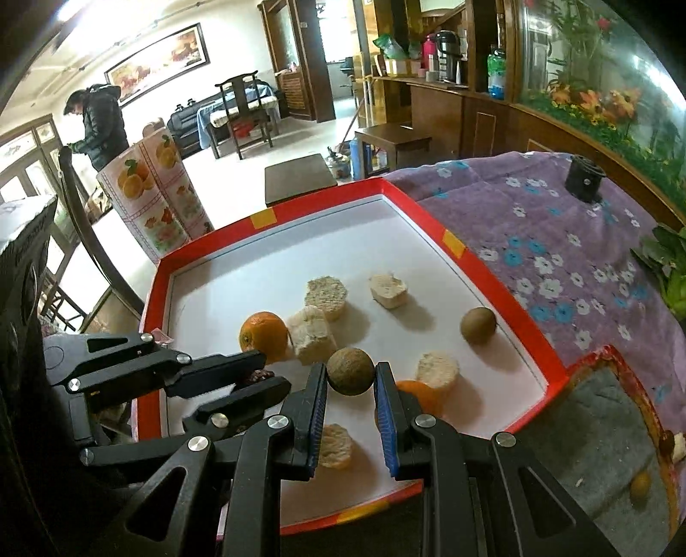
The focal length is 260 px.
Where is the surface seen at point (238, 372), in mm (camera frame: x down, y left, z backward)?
(37, 58, -131)

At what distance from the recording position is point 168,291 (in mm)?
226

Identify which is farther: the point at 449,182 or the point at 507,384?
the point at 449,182

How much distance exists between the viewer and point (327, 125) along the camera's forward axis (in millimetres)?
2745

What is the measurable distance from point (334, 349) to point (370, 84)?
81.20 inches

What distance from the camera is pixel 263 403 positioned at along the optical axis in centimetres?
11.7

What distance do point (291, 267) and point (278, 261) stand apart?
1.8cm

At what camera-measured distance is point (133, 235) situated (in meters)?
0.39

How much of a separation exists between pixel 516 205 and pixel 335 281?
252 mm

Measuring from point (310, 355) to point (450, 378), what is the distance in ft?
0.26

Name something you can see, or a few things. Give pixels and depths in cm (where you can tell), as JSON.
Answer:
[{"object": "red tray", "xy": [493, 274]}, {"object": "loose brown round fruit", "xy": [478, 326], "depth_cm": 15.0}, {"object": "dark jacket", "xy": [101, 124]}, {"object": "red-rimmed basket", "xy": [600, 429]}, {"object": "purple flowered cloth", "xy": [536, 223], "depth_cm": 23.7}]

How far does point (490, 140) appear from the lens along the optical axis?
1.02m

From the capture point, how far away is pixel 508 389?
138 mm

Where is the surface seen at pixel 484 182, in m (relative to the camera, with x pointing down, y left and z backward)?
(-0.162, -0.184, -0.289)

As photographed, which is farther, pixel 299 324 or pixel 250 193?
pixel 250 193

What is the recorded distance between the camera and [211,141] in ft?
8.09

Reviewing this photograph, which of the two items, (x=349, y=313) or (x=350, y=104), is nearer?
(x=349, y=313)

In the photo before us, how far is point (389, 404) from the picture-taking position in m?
0.09
